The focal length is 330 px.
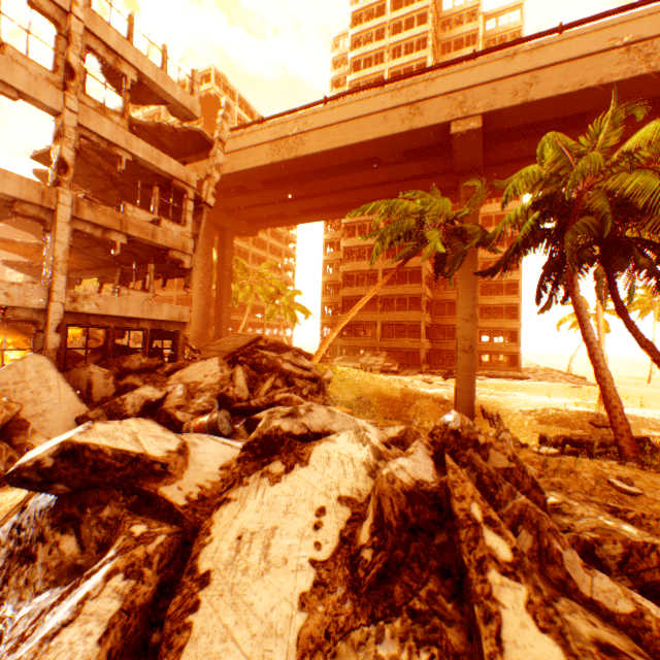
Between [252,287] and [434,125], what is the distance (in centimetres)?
2343

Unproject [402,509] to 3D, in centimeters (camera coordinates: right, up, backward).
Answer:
(53, -132, -242)

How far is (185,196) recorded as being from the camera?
14484mm

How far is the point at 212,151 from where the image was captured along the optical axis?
53.5 feet

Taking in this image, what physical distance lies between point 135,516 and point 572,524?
14.6ft

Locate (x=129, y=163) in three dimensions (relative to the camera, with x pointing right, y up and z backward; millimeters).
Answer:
(-8044, 6679, -13234)

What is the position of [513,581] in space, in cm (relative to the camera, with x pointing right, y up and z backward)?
(102, -139, -183)

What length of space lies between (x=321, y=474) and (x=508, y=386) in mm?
29475

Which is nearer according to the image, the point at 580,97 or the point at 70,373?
the point at 70,373

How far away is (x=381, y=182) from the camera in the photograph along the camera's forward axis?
26375mm

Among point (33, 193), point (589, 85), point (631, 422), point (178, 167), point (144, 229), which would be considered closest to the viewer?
point (33, 193)

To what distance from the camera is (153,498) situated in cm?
361

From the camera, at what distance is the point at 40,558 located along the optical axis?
310 centimetres

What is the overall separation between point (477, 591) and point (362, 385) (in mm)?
19843

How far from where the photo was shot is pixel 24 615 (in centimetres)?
272

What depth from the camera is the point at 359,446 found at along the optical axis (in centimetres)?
335

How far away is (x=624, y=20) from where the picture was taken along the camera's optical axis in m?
15.5

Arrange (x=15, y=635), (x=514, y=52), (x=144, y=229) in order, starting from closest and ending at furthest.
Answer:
(x=15, y=635), (x=144, y=229), (x=514, y=52)

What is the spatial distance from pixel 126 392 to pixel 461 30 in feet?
178

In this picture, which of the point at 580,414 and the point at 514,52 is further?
the point at 580,414

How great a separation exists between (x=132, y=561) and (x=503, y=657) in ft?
8.47

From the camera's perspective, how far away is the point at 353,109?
2127 cm
